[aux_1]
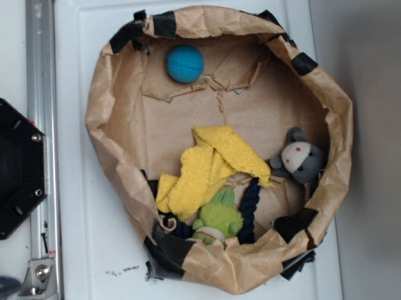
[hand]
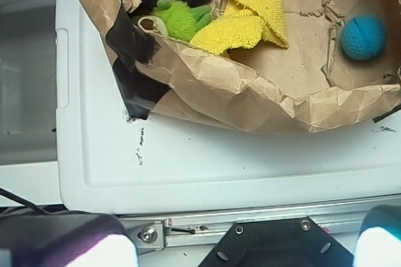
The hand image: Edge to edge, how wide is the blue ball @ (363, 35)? Around 4.1 centimeters.
